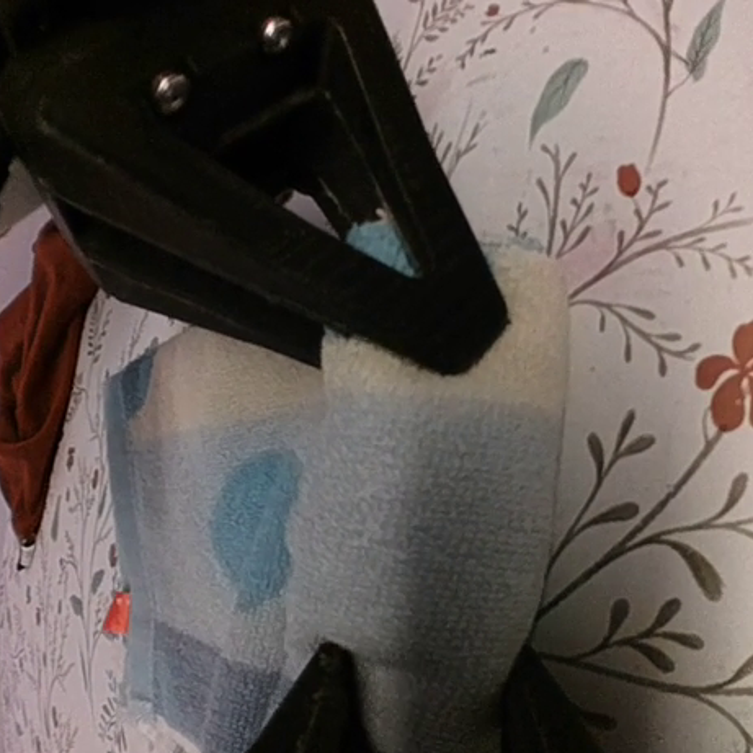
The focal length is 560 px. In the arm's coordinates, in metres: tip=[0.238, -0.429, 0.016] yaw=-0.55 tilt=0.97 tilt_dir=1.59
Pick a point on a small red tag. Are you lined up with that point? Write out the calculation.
Small red tag: pixel (115, 624)
Spot straight below the gripper: (426, 665)
Gap right in the image ~ -0.181 m
Gap up in the image ~ -0.016 m, after correcting for the viewing angle (in raw pixels, the point is above the landing spot)
Image right, in the arm's axes = (cos(yaw), sin(yaw)) = (cos(-0.55), sin(-0.55)) = (0.853, -0.523)
Image up, in the arm's axes = (-sin(yaw), cos(yaw)) = (0.523, 0.853)
Move = gap right * image right + gap up * image up = -0.181 * (0.853, -0.523) + (-0.016) * (0.523, 0.853) = (-0.163, 0.081) m
Goal = tip + move = (0.238, -0.429) + (-0.163, 0.081) = (0.075, -0.348) m
Distance to move = sqrt((-0.163)**2 + 0.081**2) = 0.182 m
Lined up (within 0.02 m)? 0.182 >= 0.02, so no
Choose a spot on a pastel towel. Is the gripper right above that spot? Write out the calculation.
Pastel towel: pixel (387, 531)
Spot straight below the gripper: (426, 665)
Gap right in the image ~ 0.006 m, after correcting for the viewing angle (in raw pixels, the point is left of the landing spot)
Gap up in the image ~ 0.025 m
Image right, in the arm's axes = (cos(yaw), sin(yaw)) = (cos(-0.55), sin(-0.55)) = (0.853, -0.523)
Image up, in the arm's axes = (-sin(yaw), cos(yaw)) = (0.523, 0.853)
Move = gap right * image right + gap up * image up = 0.006 * (0.853, -0.523) + 0.025 * (0.523, 0.853) = (0.018, 0.018) m
Goal = tip + move = (0.238, -0.429) + (0.018, 0.018) = (0.256, -0.411) m
Distance to move = sqrt(0.018**2 + 0.018**2) = 0.025 m
Lined up (within 0.02 m)? 0.025 >= 0.02, so no
